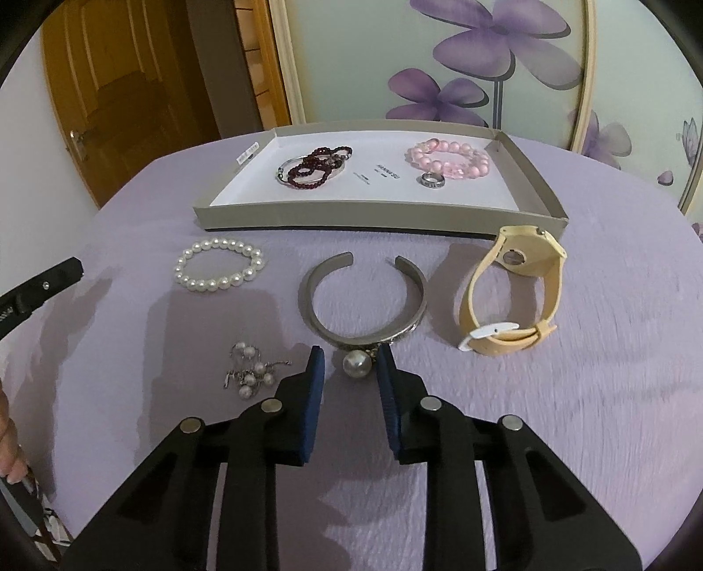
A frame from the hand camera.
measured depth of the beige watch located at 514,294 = 142 mm
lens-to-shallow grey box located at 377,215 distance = 174 mm
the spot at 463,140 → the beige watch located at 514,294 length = 227 mm
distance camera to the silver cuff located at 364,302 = 150 mm
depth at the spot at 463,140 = 274 mm
